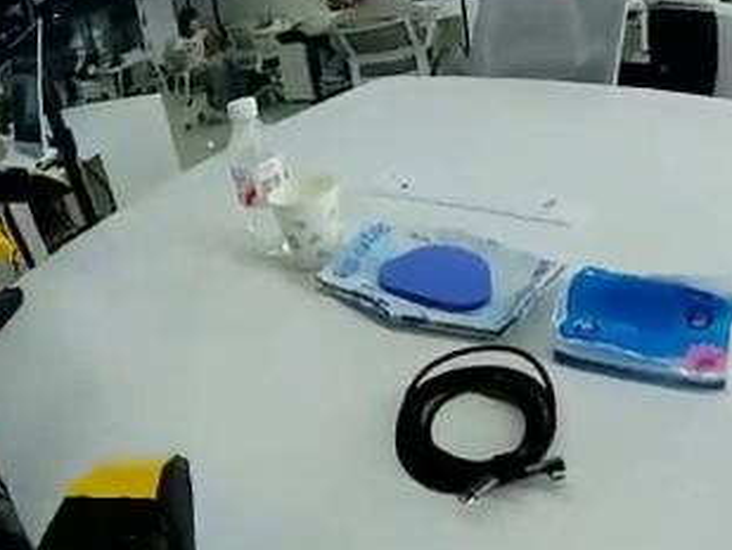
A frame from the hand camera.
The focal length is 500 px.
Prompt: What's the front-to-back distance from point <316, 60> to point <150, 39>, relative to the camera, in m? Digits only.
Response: 1.159

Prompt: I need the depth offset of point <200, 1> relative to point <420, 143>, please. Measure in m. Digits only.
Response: 4.357

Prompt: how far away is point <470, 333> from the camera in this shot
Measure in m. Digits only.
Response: 0.397

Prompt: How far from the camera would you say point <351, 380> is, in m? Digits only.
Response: 0.393

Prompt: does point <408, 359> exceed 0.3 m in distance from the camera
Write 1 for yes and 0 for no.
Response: 1

